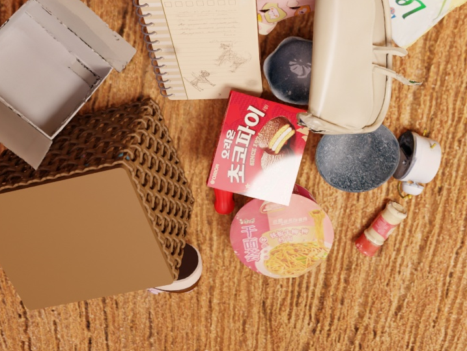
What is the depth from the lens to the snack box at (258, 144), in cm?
94.7
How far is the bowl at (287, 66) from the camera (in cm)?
93.1
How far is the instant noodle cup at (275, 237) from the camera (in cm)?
105.7
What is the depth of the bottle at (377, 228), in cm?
107.3
